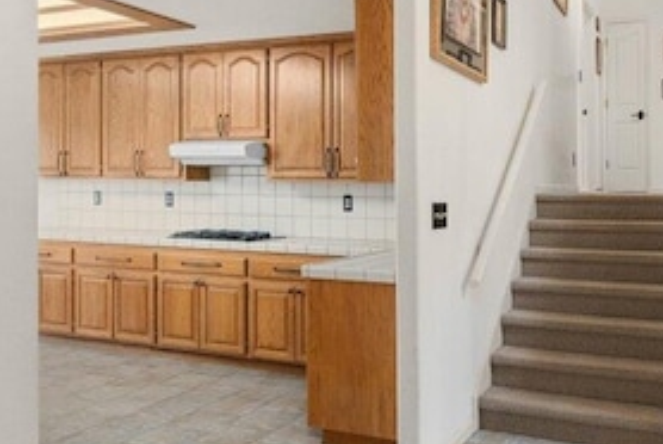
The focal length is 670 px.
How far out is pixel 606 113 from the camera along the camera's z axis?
7.08m

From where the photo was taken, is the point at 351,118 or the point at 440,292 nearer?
the point at 440,292

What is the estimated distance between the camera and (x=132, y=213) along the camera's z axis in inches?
249

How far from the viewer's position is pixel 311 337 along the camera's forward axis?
3.42 m

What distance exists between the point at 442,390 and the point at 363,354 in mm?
416

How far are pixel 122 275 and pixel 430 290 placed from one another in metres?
3.34

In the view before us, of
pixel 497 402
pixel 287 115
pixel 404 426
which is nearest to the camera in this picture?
pixel 404 426

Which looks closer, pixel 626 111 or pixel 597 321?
pixel 597 321

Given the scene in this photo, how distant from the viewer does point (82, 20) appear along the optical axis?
18.0 feet

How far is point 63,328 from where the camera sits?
5897 millimetres

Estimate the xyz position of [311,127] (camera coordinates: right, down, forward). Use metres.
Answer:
(-0.12, -0.70, 4.95)

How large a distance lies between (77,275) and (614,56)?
5.76m

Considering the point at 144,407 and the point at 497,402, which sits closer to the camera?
the point at 497,402

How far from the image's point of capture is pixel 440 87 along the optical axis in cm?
299

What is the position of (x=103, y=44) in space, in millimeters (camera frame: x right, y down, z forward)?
(-1811, -1456, 5677)

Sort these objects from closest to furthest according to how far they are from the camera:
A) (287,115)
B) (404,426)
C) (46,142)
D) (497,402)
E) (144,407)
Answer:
(404,426) → (497,402) → (144,407) → (287,115) → (46,142)

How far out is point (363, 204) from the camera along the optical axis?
205 inches

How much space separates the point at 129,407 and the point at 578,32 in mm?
4875

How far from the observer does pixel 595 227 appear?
4.17 metres

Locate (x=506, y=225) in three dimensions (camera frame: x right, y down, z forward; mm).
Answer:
(1064, 17, 3944)

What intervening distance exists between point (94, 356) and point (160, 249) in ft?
3.04

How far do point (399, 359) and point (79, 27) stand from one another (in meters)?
4.02

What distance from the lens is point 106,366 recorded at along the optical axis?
5083 millimetres
